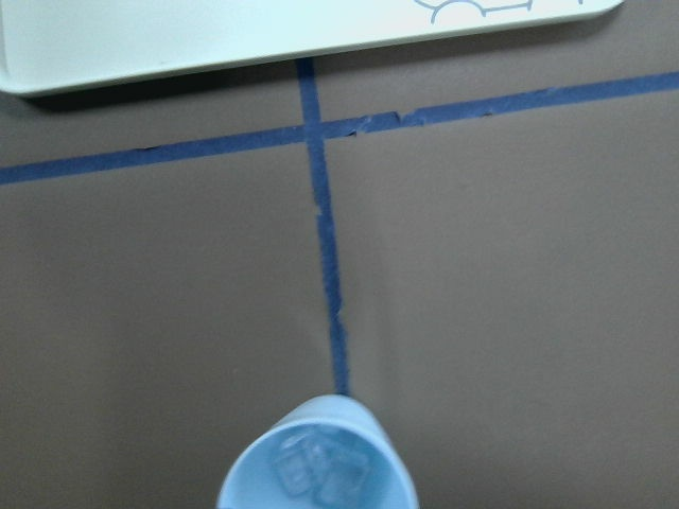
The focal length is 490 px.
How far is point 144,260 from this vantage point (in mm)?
278

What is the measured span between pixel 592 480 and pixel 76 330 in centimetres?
29.6

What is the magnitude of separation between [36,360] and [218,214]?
0.132 meters

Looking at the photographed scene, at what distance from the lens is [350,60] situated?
27.9cm

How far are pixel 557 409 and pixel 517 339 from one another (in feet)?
0.142

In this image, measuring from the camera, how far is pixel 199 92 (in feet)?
0.921

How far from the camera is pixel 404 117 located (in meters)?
0.276

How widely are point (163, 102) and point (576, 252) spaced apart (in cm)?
24.7

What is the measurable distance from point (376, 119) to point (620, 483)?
9.42 inches

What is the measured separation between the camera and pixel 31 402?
0.276 metres

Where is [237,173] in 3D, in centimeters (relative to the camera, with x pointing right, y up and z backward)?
(-5.9, 4.5, -27.8)

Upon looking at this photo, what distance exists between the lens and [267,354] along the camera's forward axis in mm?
273

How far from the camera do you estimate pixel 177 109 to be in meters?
0.281

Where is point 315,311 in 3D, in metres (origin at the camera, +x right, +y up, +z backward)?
(-0.014, -0.033, -0.273)

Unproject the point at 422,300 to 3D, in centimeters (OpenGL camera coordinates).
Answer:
(4.5, -2.6, -27.1)

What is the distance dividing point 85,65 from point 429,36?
0.643 ft

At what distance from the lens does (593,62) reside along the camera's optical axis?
0.274m

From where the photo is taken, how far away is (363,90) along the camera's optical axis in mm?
278
